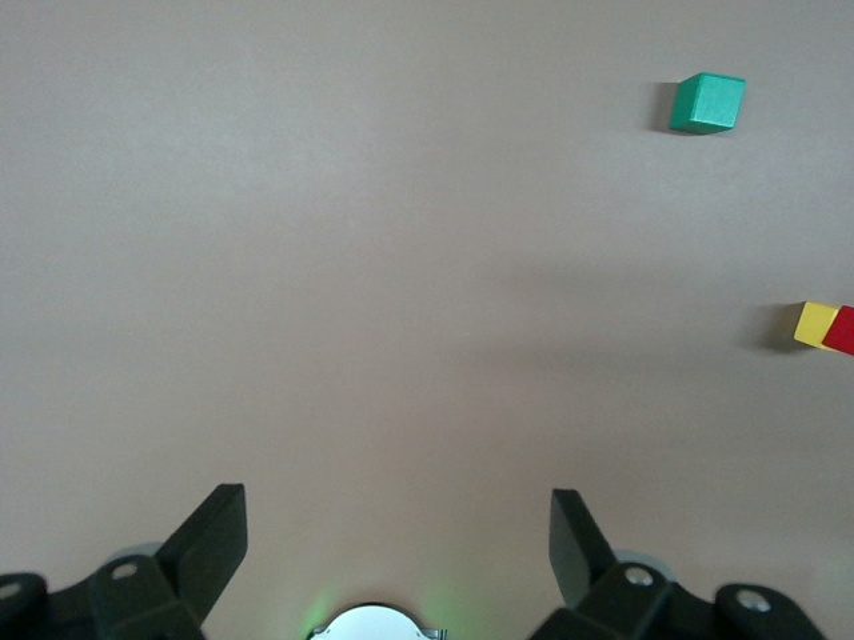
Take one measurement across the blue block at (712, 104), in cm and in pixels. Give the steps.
Real size ≈ 6.5 cm
Endpoints: (676, 98), (739, 109)
Apparent size = sqrt((739 - 676)^2 + (109 - 98)^2) = 64 px
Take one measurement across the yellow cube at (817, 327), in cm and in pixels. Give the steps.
Real size ≈ 5.2 cm
Endpoints: (814, 346), (822, 304)
Apparent size = sqrt((822 - 814)^2 + (346 - 304)^2) = 43 px
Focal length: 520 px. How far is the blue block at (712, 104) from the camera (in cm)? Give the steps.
Distance = focal length * real size / apparent size = 520 * 6.5 / 64 = 52.8 cm
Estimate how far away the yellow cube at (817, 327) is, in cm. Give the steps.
Distance = focal length * real size / apparent size = 520 * 5.2 / 43 = 62.9 cm
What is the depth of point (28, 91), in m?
0.573
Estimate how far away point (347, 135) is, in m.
0.587
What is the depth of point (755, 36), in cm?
56.7
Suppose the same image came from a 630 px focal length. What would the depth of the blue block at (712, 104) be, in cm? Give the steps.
Distance = focal length * real size / apparent size = 630 * 6.5 / 64 = 64.0 cm
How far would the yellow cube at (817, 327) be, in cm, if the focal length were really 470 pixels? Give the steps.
Distance = focal length * real size / apparent size = 470 * 5.2 / 43 = 56.8 cm
